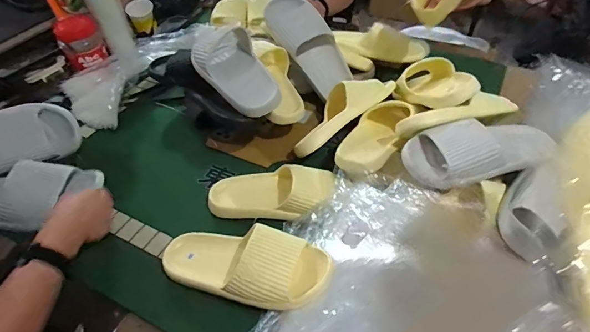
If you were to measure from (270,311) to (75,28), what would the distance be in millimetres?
735

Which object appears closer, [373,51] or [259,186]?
[259,186]

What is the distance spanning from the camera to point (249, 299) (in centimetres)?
51.4

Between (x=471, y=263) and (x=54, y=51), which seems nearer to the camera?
(x=471, y=263)

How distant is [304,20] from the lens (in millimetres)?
778

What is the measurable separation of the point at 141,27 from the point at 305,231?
2.392 feet

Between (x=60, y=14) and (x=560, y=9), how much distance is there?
129.0 centimetres

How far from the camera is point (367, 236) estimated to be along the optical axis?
0.568 m

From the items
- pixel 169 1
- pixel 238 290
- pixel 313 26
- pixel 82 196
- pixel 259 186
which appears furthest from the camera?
pixel 169 1

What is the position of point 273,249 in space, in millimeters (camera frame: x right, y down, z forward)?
(-29, 112, 525)

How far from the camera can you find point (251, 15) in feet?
3.383

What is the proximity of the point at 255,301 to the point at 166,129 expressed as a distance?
1.497ft

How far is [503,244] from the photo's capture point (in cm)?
54.6

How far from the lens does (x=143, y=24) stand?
99.0cm

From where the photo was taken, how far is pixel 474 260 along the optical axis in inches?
22.23

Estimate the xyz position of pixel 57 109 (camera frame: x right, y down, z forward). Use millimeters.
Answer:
(-433, -102, 707)

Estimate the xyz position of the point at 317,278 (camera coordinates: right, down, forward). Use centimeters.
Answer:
(3.0, 14.9, 51.5)

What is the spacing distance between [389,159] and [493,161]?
0.511ft

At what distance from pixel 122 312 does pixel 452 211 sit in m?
0.501

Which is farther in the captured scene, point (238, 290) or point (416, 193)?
point (416, 193)

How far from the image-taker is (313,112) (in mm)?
803

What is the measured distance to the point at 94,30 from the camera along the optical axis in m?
0.863

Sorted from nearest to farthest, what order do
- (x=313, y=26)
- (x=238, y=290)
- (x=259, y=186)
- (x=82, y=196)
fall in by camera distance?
(x=238, y=290) → (x=82, y=196) → (x=259, y=186) → (x=313, y=26)
